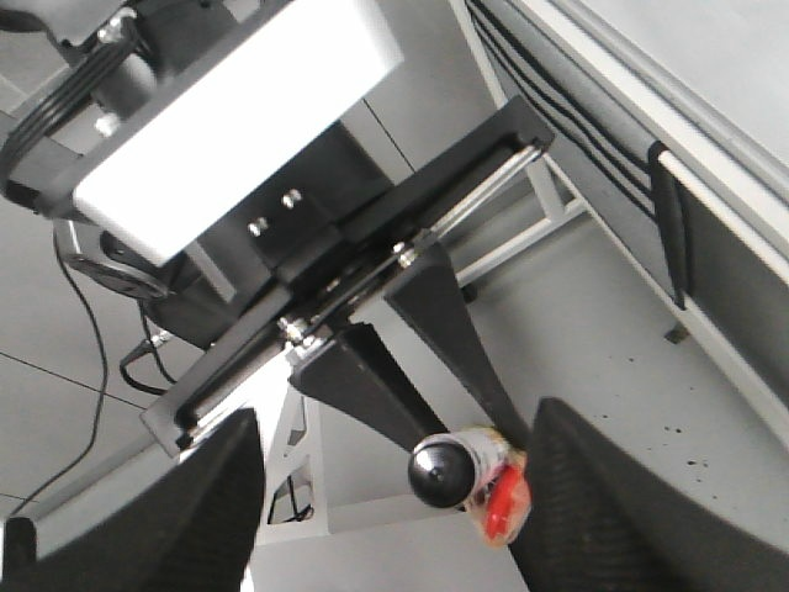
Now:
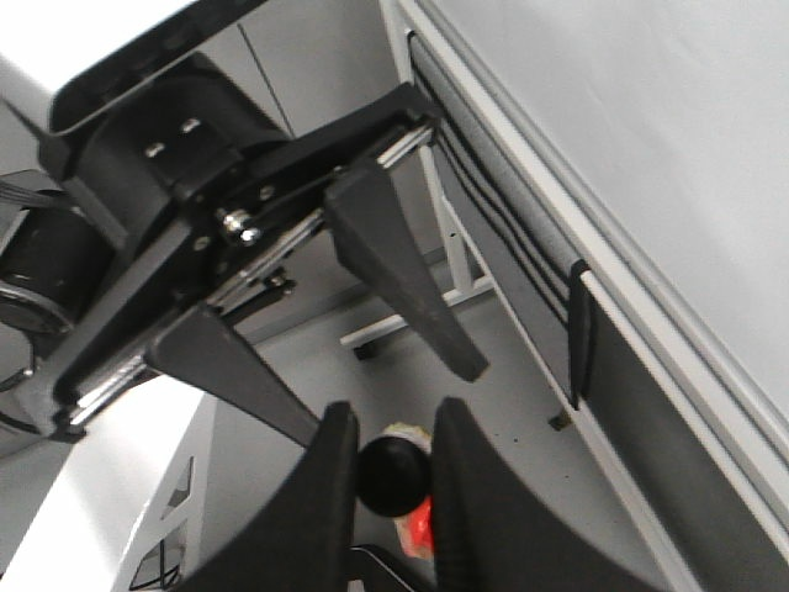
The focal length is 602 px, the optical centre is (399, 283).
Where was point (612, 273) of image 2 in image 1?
[688, 145]
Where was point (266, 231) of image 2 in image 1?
moved
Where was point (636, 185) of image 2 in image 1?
[692, 34]
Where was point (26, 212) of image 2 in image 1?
hidden
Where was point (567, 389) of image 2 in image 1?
[670, 288]
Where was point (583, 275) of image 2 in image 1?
[661, 157]
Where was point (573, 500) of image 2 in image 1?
[701, 410]
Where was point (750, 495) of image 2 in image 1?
out of view
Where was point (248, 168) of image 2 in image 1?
moved
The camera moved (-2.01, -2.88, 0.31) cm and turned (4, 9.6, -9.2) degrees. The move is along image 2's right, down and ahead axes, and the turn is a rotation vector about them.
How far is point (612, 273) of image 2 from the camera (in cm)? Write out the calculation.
Same point in image 1: (688, 145)
Lens distortion: small
With the camera's turn undone = (688, 145) rotated by (-4, -9.6, 9.2) degrees = (583, 232)
Shift in y = 232 - 273 = -41 px
Pixels from centre = 232 - 283 = -51 px
Depth = (focal length * move down - pixels from centre * move ahead) / shift = (602 * (-2.88) - (-51) * 0.31) / (-41) = (-1733.76 - (-15.81)) / (-41) = -1717.95 / (-41) = 41.9 cm
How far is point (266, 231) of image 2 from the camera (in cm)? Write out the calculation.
Same point in image 1: it moved, so can't triangulate
Depth: about 18.5 cm
